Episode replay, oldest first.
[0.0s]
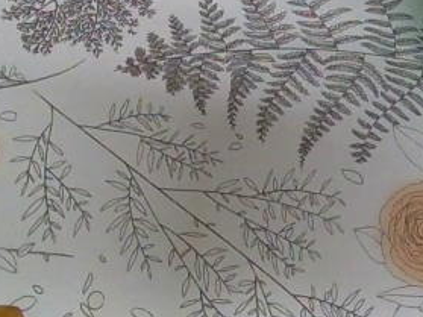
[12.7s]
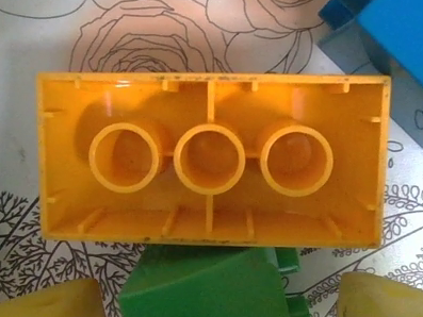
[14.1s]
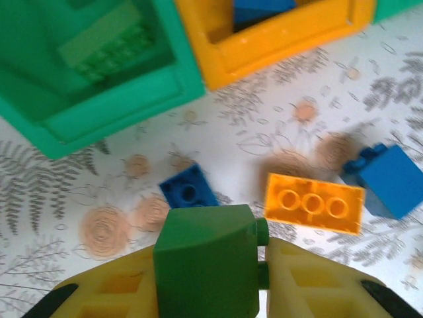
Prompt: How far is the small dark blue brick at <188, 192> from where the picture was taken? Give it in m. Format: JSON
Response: {"value_m": 0.182}

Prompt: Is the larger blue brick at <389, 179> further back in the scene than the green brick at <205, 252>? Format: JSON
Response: {"value": true}

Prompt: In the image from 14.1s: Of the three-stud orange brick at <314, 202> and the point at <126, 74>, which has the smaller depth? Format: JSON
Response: {"value": "three-stud orange brick at <314, 202>"}

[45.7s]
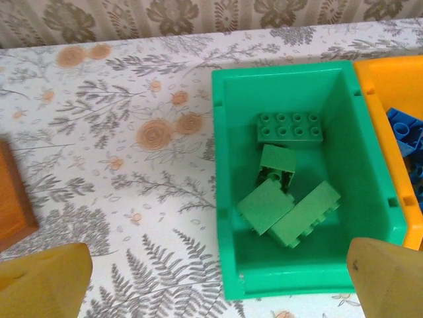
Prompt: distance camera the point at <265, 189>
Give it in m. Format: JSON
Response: {"value_m": 0.221}

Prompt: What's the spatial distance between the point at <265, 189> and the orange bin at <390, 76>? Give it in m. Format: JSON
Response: {"value_m": 0.147}

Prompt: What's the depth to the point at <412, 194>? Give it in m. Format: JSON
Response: {"value_m": 0.168}

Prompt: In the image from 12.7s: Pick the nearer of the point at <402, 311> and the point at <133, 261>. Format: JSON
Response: {"value": "point at <402, 311>"}

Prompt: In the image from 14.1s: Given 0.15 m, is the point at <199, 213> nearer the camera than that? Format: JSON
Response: {"value": true}

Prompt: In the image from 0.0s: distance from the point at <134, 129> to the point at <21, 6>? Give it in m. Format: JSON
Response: {"value_m": 0.075}

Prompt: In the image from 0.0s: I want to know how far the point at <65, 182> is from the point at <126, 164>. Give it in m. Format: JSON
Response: {"value_m": 0.022}

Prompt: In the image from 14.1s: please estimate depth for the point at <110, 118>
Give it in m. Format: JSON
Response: {"value_m": 0.174}

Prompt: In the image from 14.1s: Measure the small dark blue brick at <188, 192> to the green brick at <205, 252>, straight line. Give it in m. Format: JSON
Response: {"value_m": 0.109}

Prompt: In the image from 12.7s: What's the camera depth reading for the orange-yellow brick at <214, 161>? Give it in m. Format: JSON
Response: {"value_m": 0.090}

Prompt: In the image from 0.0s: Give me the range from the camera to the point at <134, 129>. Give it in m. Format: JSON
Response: {"value_m": 0.236}

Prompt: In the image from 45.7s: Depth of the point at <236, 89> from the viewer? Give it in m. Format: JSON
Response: {"value_m": 0.230}

